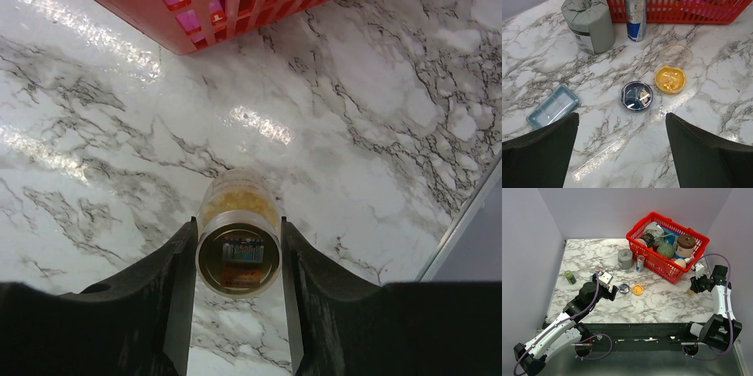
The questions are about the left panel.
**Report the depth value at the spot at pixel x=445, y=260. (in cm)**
About 29.3 cm.

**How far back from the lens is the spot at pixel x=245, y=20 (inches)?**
About 7.7 in.

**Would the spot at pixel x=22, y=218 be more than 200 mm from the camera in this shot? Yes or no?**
Yes.

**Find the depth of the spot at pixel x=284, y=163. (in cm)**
About 25.5 cm.

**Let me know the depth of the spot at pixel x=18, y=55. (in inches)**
About 8.6 in.

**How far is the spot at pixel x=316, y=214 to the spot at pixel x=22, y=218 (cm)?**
About 23.7 cm.

